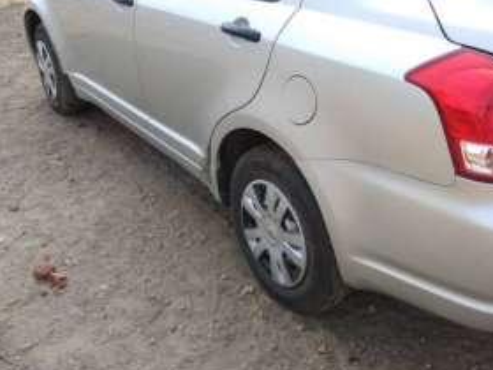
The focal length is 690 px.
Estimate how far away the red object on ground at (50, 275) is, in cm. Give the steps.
Edges: (33, 270), (67, 282)
Physical span ≈ 15.7 cm
Apparent span = √((67 - 33)² + (282 - 270)²) = 36 px
Distance = focal length · physical span / apparent span = 690 · 15.7 / 36 = 300.9 cm
